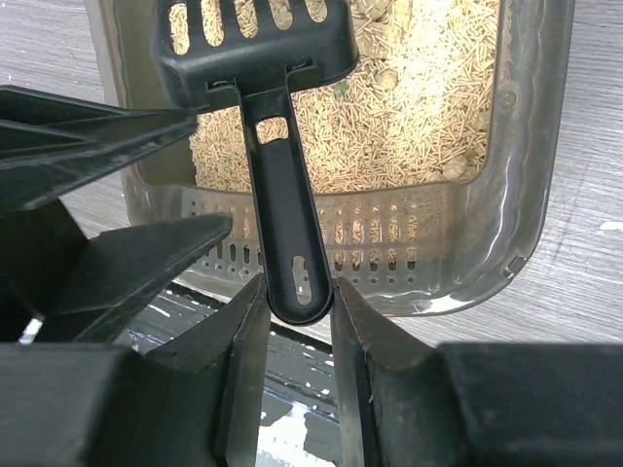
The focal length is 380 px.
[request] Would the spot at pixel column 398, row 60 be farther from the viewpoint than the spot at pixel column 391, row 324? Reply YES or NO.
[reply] YES.
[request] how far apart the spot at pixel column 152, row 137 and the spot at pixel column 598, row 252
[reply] 25.9 cm.
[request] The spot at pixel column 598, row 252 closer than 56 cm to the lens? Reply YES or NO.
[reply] YES.
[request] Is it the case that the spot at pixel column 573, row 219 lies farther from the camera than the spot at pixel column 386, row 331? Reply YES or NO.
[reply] YES.
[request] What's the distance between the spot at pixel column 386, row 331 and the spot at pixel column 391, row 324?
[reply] 0.5 cm.
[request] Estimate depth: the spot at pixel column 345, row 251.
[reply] 21.3 cm.
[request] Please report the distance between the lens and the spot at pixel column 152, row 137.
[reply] 14.1 cm.
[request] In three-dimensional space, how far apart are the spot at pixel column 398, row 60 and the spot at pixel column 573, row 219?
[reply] 14.6 cm.
